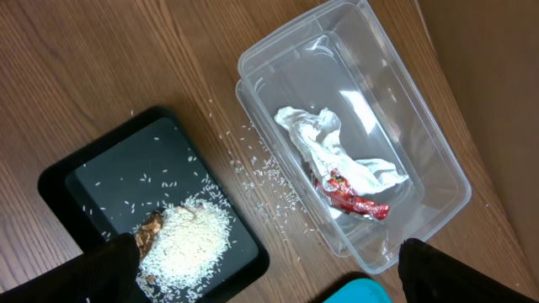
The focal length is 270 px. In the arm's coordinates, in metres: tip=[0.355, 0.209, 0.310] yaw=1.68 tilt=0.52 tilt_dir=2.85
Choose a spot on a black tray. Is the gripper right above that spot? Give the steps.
Black tray: pixel (146, 147)
Spot straight below the gripper: (223, 178)
Error right in the image ≈ -0.107 m
Error up in the image ≈ 0.044 m
Image right, in the arm's axes = (cos(yaw), sin(yaw)) = (cos(1.68), sin(1.68)) = (-0.109, 0.994)
Image up, in the arm's axes = (-sin(yaw), cos(yaw)) = (-0.994, -0.109)
Move = error right × image right + error up × image up = -0.107 × (-0.109, 0.994) + 0.044 × (-0.994, -0.109) = (-0.032, -0.111) m
New position = tip + move = (0.355, 0.209) + (-0.032, -0.111) = (0.323, 0.098) m
Distance to move = √((-0.032)² + (-0.111)²) = 0.116 m
Lined up (within 0.02 m)? 0.116 ≥ 0.02, so no
